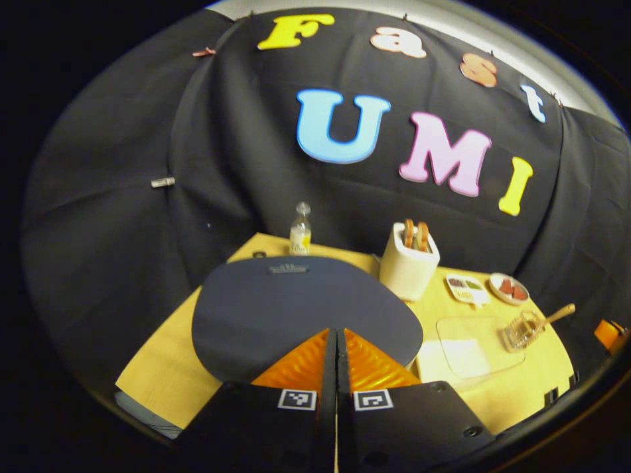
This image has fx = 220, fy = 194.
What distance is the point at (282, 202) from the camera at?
757 mm from the camera.
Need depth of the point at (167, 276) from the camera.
747 mm or so.
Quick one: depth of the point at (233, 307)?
It's roughly 186 mm from the lens.
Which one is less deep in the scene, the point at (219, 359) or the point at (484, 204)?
The nearer one is the point at (219, 359).
